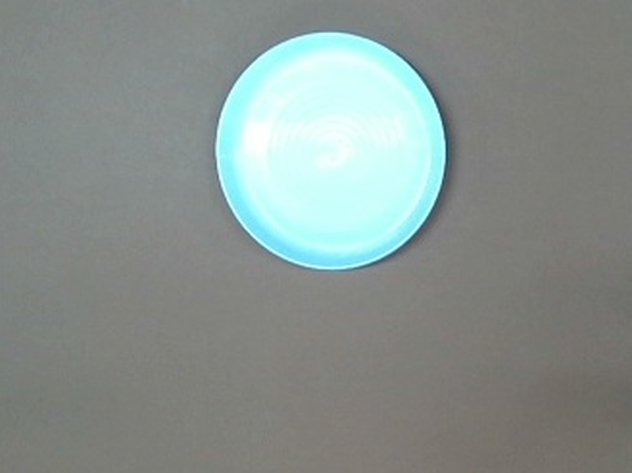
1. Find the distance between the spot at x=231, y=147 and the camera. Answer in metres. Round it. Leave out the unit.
0.63
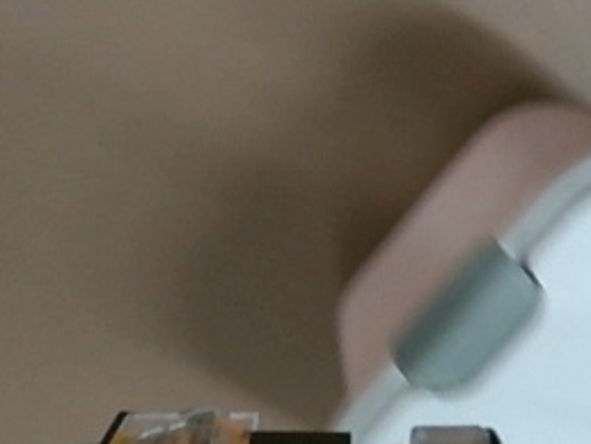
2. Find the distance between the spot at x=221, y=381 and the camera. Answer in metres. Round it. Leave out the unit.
0.54
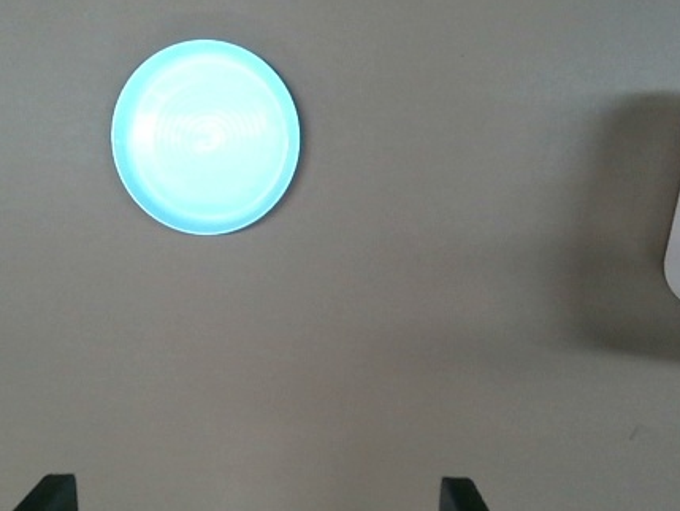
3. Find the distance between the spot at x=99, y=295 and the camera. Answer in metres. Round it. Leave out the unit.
0.63
